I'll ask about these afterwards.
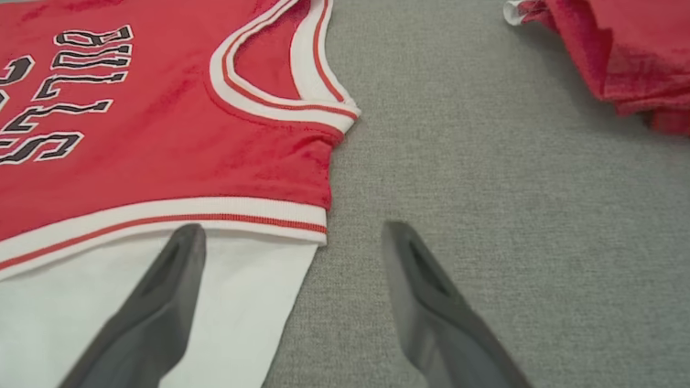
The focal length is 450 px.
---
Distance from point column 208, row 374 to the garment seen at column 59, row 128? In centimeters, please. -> 17.1 cm.
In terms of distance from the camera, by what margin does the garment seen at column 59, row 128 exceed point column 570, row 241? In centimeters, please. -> 3.6 cm.
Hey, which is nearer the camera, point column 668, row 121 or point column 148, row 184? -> Point column 148, row 184.
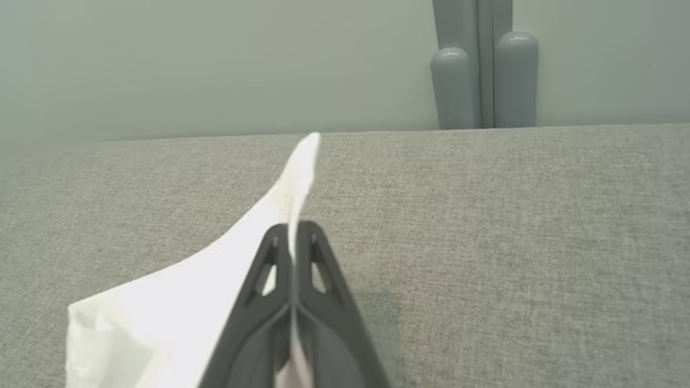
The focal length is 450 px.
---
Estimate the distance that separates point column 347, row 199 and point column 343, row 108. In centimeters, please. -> 37.5 cm.
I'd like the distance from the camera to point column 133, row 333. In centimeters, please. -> 15.4 cm.
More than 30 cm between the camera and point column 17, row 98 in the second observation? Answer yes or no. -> Yes.
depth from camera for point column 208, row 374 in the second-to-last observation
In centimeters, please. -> 16.2 cm.
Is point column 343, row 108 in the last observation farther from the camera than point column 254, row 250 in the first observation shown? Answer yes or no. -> Yes.
